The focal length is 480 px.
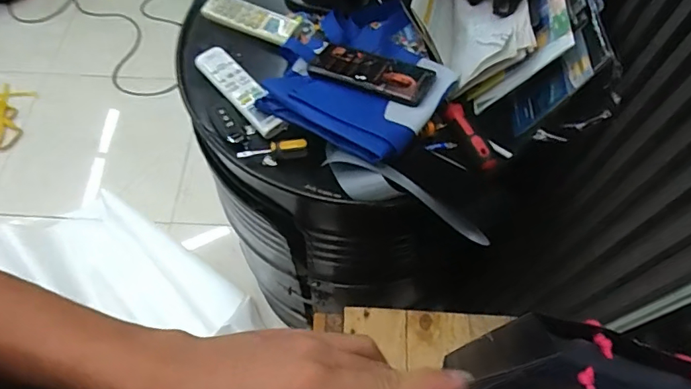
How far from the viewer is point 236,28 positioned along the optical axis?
0.76 m

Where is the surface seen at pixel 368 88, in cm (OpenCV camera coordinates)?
(3.0, -14.1, 64.4)

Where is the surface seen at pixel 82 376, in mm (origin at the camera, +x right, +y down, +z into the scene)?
(-151, 104, 277)

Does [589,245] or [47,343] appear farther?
[589,245]

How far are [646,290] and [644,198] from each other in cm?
10.8

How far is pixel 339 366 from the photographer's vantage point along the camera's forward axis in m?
0.28

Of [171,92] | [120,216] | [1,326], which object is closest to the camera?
[1,326]

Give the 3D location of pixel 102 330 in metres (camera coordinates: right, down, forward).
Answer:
(-0.151, 0.084, 0.300)

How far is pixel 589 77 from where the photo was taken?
0.58 meters

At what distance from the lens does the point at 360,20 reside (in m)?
0.72

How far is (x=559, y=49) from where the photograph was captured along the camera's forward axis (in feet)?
1.92

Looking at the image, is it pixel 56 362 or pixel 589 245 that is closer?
pixel 56 362

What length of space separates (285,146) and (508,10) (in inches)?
13.69

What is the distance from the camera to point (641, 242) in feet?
1.77

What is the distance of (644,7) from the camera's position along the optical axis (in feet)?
1.79

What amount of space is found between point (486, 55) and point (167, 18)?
1.89 meters

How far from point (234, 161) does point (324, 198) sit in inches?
5.18

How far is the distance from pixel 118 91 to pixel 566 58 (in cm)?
177.2

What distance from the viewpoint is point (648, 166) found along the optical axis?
0.55 metres

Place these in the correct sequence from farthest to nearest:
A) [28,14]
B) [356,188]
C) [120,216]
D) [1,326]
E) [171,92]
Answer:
[28,14]
[171,92]
[120,216]
[356,188]
[1,326]

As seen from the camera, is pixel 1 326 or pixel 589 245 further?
pixel 589 245

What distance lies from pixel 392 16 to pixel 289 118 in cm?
22.6

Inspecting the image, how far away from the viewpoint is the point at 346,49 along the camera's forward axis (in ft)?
2.29
